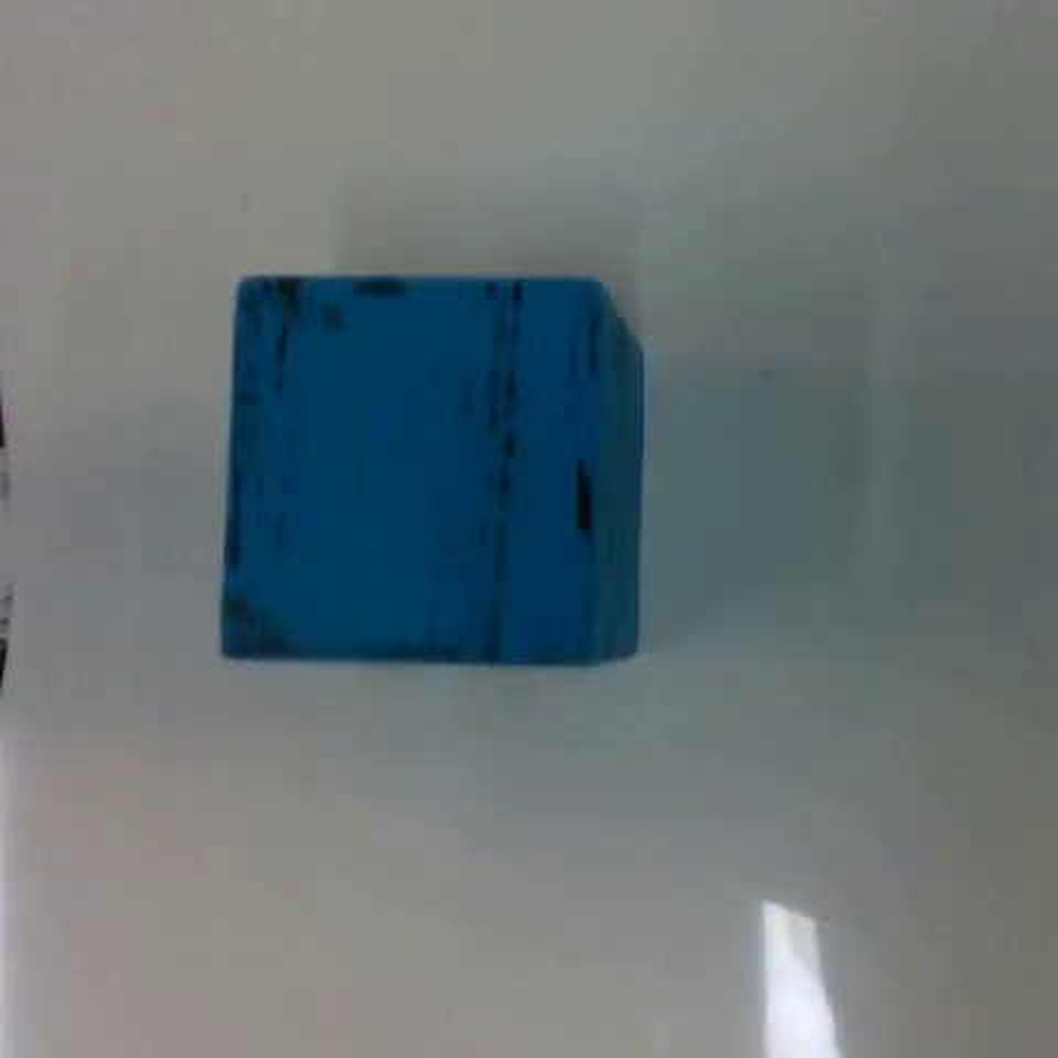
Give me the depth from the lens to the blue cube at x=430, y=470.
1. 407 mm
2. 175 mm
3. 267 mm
2. 175 mm
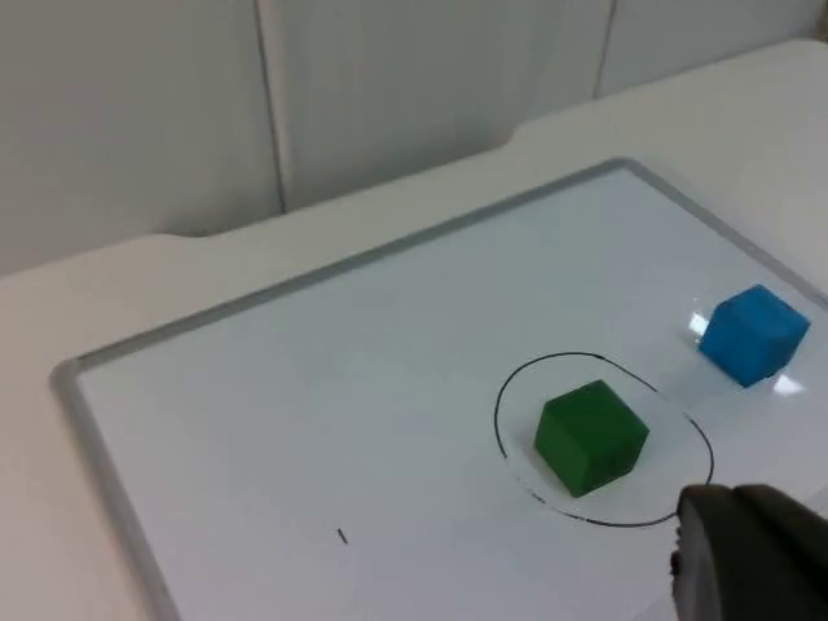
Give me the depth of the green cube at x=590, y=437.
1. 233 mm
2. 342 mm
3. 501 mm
3. 501 mm
